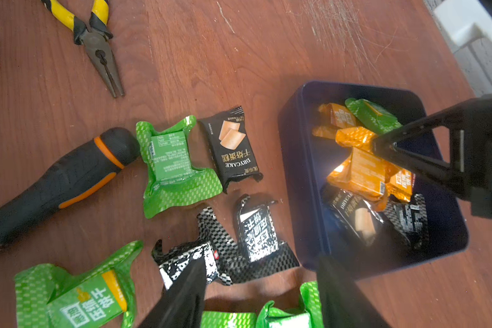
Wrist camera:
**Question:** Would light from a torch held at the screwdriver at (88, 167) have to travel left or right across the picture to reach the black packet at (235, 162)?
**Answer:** right

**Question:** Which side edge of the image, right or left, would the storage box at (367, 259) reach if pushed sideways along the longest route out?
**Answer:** left

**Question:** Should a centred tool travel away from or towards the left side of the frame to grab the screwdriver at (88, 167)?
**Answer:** towards

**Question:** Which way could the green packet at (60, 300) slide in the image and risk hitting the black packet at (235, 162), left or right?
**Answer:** right

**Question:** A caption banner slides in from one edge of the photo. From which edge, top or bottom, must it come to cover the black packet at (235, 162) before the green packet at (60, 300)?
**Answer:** top

